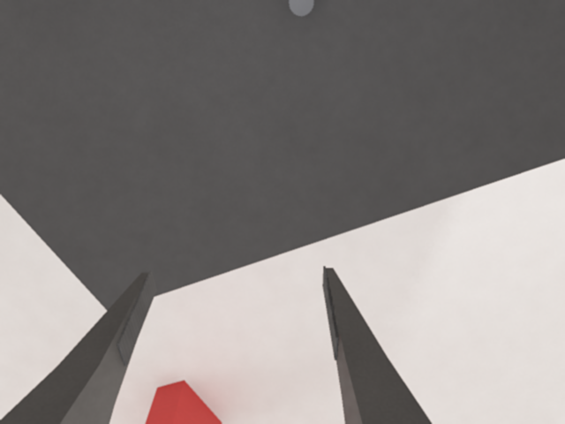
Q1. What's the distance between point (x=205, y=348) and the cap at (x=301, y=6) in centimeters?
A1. 142.5

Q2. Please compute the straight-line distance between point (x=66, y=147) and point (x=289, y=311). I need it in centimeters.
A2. 113.2

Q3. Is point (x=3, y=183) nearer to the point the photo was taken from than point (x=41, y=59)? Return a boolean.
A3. False

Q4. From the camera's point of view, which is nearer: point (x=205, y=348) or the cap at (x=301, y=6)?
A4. cap at (x=301, y=6)

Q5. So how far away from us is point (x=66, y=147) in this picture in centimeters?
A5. 32.7

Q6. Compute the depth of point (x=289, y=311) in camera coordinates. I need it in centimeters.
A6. 136.0

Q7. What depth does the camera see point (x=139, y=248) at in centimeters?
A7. 38.1

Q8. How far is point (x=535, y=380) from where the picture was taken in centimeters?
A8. 153.1

